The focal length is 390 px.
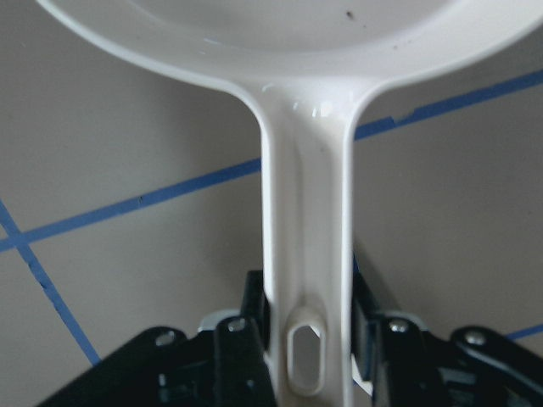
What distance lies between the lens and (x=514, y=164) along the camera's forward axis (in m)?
0.297

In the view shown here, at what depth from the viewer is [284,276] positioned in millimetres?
150

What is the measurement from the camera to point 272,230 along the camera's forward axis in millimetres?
150

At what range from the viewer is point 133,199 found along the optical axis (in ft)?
0.928

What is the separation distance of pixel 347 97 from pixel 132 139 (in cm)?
16.9

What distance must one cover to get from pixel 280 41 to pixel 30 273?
25.1 centimetres

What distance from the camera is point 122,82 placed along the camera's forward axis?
0.844 ft

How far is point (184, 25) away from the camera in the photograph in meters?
0.189

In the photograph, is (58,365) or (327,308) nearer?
(327,308)

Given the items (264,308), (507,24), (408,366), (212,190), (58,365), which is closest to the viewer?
(408,366)

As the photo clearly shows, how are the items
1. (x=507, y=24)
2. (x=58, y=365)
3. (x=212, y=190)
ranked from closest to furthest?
1. (x=507, y=24)
2. (x=212, y=190)
3. (x=58, y=365)

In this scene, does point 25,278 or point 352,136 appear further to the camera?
point 25,278

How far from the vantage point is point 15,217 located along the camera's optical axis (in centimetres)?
28.0

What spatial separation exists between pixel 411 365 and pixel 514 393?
0.090 feet

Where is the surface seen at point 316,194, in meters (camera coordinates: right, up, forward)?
(0.016, 0.003, 0.151)

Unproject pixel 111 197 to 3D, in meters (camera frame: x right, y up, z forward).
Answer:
(-0.117, 0.003, 0.282)

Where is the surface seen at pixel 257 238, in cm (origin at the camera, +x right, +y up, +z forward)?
(-1.4, -2.8, 30.0)

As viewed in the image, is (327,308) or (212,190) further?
(212,190)

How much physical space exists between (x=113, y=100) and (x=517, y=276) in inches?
13.50

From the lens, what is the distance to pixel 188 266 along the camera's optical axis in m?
0.303

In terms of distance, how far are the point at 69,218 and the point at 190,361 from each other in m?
0.219

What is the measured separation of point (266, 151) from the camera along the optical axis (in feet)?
0.497
